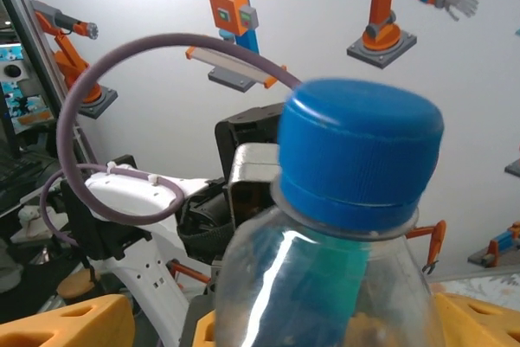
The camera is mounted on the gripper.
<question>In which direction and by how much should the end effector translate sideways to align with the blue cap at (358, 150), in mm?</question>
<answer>It comes to 13 millimeters right.</answer>
